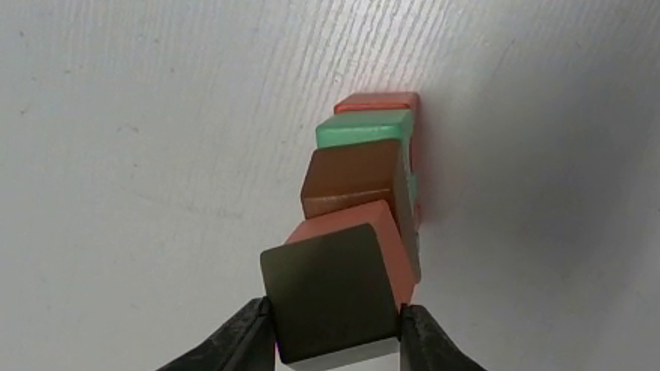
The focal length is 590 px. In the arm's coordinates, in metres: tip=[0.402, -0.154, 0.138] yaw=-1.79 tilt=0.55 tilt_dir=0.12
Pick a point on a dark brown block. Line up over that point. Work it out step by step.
Dark brown block: pixel (330, 286)
Where the gripper would land: (338, 316)
Error right in the image ≈ 0.000 m
Error up in the image ≈ 0.011 m
Image right, in the arm's axes = (cos(yaw), sin(yaw)) = (cos(-1.79), sin(-1.79)) = (-0.217, -0.976)
Image up, in the arm's axes = (-sin(yaw), cos(yaw)) = (0.976, -0.217)
Move = error right * image right + error up * image up = 0.000 * (-0.217, -0.976) + 0.011 * (0.976, -0.217) = (0.011, -0.002) m
Target = tip + move = (0.402, -0.154) + (0.011, -0.002) = (0.413, -0.156) m
Length of the move = sqrt(0.011^2 + (-0.002)^2) = 0.011 m
Lined up to begin with (within 0.02 m)? 0.011 < 0.02, so yes
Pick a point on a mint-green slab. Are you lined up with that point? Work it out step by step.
Mint-green slab: pixel (363, 129)
Where the gripper would land: (338, 316)
Error right in the image ≈ -0.008 m, after correcting for the viewing angle (in raw pixels, the point is right of the landing spot)
Error up in the image ≈ 0.036 m
Image right, in the arm's axes = (cos(yaw), sin(yaw)) = (cos(-1.79), sin(-1.79)) = (-0.217, -0.976)
Image up, in the arm's axes = (-sin(yaw), cos(yaw)) = (0.976, -0.217)
Move = error right * image right + error up * image up = -0.008 * (-0.217, -0.976) + 0.036 * (0.976, -0.217) = (0.037, 0.000) m
Target = tip + move = (0.402, -0.154) + (0.037, 0.000) = (0.439, -0.154) m
Length of the move = sqrt(0.037^2 + 0.000^2) = 0.037 m
Lined up (within 0.02 m)? 0.037 >= 0.02, so no
